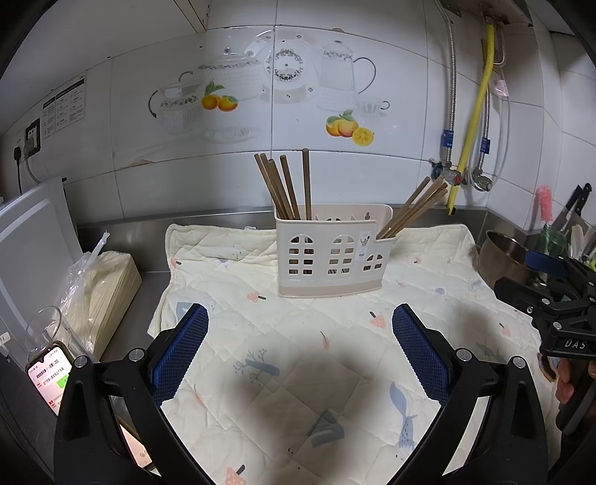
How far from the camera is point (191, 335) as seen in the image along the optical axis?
87 mm

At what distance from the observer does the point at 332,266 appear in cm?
35.8

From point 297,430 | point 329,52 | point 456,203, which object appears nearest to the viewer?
point 297,430

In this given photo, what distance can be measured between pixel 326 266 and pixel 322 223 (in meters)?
0.08

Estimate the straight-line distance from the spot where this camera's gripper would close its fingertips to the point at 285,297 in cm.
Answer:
25.6

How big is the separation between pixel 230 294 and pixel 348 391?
0.25 metres

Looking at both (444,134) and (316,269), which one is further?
(444,134)

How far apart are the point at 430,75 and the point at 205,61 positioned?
462mm

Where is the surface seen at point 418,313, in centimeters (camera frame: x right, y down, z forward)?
(20.5, 12.4, 34.4)

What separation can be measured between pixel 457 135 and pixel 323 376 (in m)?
0.58

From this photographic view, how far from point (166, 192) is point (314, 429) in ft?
1.49

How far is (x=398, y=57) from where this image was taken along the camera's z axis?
12.78 inches

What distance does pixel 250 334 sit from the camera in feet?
1.00

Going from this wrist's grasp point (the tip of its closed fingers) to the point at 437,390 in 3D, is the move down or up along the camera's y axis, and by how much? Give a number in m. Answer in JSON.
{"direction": "down", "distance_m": 0.019}

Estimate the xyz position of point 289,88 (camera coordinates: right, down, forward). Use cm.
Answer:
(-1.9, -26.8, 34.0)

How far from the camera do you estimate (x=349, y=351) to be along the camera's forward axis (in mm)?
285

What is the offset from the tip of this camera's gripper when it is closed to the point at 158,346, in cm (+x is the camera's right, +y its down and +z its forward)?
(-5.5, 0.6, -6.1)

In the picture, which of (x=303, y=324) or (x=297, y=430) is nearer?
(x=297, y=430)

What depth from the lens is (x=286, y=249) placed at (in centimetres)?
33.7

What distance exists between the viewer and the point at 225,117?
346 mm

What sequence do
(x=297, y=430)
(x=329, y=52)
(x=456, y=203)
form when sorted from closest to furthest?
(x=297, y=430)
(x=329, y=52)
(x=456, y=203)

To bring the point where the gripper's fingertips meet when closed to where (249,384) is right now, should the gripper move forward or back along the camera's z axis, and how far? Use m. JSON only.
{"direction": "forward", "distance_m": 0.106}

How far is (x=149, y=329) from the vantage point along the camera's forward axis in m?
0.27

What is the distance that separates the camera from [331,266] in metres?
0.36

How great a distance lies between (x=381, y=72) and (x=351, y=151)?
7.26 inches

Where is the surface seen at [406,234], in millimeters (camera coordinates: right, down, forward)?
(246, -15, 492)

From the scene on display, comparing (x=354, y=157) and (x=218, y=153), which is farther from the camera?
(x=354, y=157)
